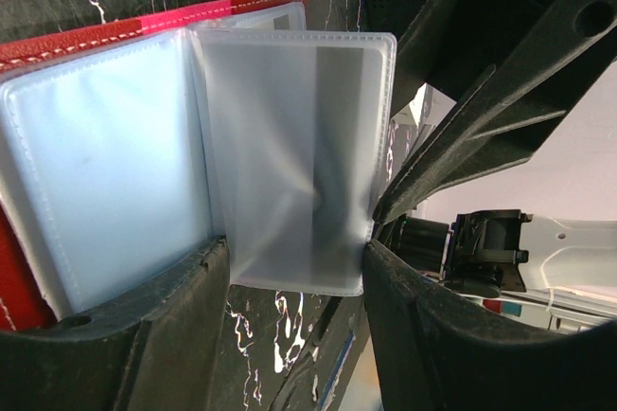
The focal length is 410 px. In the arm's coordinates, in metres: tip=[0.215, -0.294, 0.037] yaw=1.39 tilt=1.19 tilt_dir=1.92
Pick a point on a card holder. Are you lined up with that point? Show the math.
Card holder: pixel (197, 134)
Where the gripper would land, going straight down: (293, 245)
Offset right in the image ≈ -0.018 m
Offset up in the image ≈ 0.042 m
Image right, in the arm's axes = (cos(yaw), sin(yaw)) = (cos(1.39), sin(1.39)) = (0.180, 0.984)
Image up, in the arm's axes = (-sin(yaw), cos(yaw)) = (-0.984, 0.180)
Move = offset right × image right + offset up × image up = -0.018 × (0.180, 0.984) + 0.042 × (-0.984, 0.180) = (-0.045, -0.010) m
New position = tip + move = (0.215, -0.294) + (-0.045, -0.010) = (0.170, -0.304) m
Length of the move = √((-0.045)² + (-0.010)²) = 0.046 m
Lined up (within 0.02 m)? 0.046 ≥ 0.02, so no
